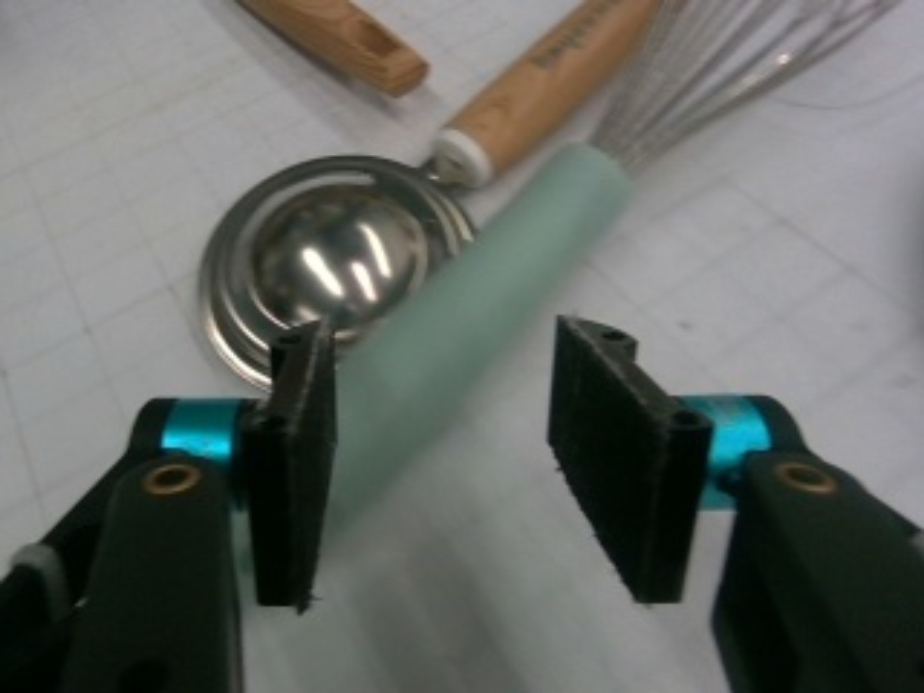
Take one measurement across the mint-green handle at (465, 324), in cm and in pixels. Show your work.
Real size ≈ 2.2 cm
Edge pixels: (428, 286), (496, 357)
Apparent size = √((496 − 428)² + (357 − 286)²) = 98 px
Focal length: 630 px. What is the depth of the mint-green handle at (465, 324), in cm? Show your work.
Depth = focal length × real size / apparent size = 630 × 2.2 / 98 = 14.1 cm
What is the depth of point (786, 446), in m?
0.071
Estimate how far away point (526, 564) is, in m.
0.124
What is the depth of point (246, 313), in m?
0.160
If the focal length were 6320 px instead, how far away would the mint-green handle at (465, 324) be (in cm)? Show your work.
Depth = focal length × real size / apparent size = 6320 × 2.2 / 98 = 141.9 cm
